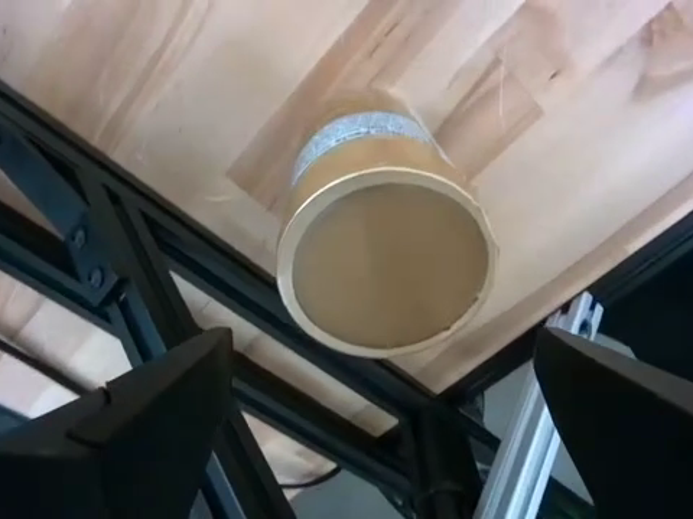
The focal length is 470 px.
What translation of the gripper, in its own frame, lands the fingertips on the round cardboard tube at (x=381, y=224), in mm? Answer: 1 left, then 25 up, then 15 forward
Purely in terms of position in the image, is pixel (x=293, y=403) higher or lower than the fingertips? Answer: lower
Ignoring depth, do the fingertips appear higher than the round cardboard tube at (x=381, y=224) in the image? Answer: no
